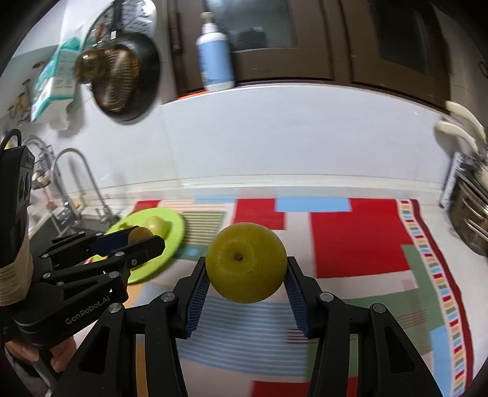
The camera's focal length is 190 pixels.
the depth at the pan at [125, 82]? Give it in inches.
Depth: 10.4 inches.

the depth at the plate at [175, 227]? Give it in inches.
Depth: 14.0 inches.

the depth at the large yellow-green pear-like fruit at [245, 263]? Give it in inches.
Depth: 3.6 inches.

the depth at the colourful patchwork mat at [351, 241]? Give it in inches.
Depth: 11.4 inches.

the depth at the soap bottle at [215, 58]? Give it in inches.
Depth: 10.8 inches.

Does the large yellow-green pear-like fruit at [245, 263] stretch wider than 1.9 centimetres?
yep

